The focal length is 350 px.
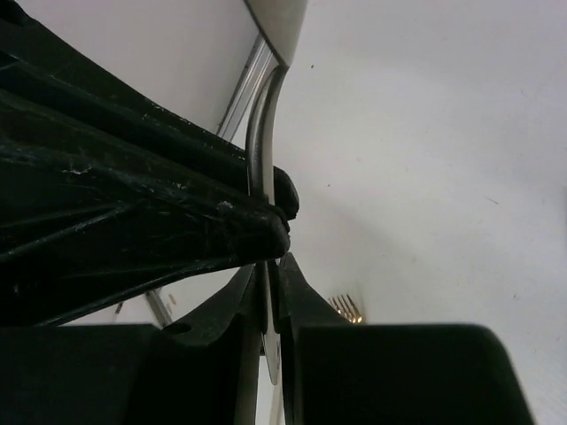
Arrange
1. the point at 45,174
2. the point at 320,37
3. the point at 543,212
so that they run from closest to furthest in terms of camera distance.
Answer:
1. the point at 45,174
2. the point at 543,212
3. the point at 320,37

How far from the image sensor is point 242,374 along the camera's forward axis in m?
0.060

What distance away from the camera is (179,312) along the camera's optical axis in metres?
0.610

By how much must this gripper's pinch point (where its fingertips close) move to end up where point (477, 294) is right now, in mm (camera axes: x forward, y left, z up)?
(150, -170, -49)

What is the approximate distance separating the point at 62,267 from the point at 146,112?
0.155 feet

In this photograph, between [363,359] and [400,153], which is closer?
[363,359]

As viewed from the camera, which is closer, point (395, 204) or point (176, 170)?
point (176, 170)

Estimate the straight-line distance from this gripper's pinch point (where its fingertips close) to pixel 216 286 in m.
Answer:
0.421

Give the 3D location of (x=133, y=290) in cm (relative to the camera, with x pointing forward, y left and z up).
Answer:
(9.1, 4.0, -2.0)

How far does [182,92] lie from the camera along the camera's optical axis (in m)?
0.632

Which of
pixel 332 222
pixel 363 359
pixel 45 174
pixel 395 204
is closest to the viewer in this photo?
pixel 363 359

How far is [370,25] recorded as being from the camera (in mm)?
429

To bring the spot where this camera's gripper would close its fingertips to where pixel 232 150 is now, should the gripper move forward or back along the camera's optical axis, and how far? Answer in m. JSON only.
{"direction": "back", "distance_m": 0.058}

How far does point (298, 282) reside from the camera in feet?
0.351

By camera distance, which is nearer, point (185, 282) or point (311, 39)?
point (311, 39)

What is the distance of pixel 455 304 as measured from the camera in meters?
0.309

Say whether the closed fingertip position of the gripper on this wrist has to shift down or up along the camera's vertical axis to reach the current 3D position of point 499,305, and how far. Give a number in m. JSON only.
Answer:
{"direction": "down", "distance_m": 0.056}

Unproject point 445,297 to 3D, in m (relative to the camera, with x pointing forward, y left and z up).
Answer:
(0.316, -0.145, -0.074)

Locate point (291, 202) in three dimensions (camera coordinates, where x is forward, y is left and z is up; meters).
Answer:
(0.106, -0.002, 0.004)

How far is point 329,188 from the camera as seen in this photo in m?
0.429

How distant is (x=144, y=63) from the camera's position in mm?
569

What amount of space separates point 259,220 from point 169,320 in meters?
0.613

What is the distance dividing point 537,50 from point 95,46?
0.555 meters

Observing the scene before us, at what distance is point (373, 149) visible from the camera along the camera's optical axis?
1.298 ft

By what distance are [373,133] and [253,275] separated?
0.327m

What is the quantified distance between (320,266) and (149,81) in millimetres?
428
